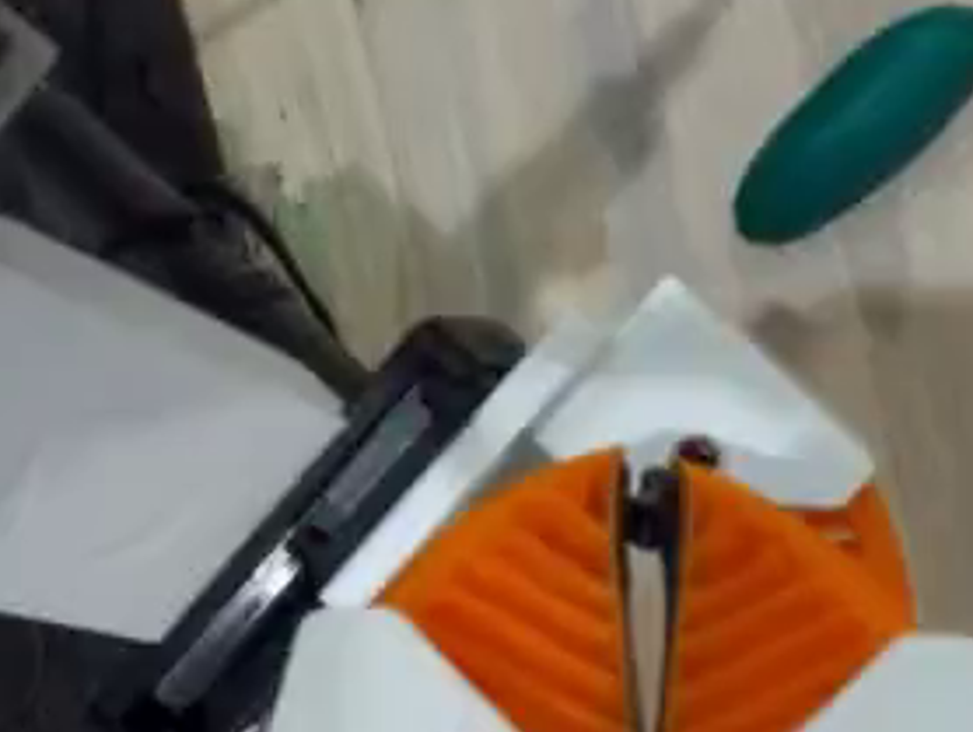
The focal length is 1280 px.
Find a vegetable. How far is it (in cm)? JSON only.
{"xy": [866, 124], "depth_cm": 36.1}
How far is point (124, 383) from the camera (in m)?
0.196
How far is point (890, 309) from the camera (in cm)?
39.9
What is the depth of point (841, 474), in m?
0.233
